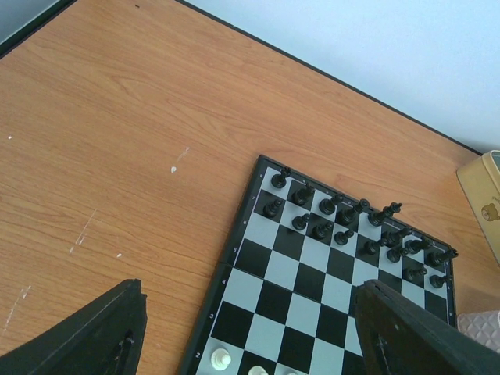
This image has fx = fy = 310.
- Specify the displacement of the fingertips to the white pawn at (221,358), resolved along the gripper's left-right, up-down and forward-back axes.
- Relative to the jaws and in their own frame, the white pawn at (221,358) is 2.4 centimetres left, 15.8 centimetres down and 9.4 centimetres forward.
- How much must you move, and which ways, to put your fingers on the board at (276,308)?
- The arm brings its fingertips to the board at (276,308) by translating the gripper 2.5 centimetres right, 15.1 centimetres down and 14.1 centimetres forward.
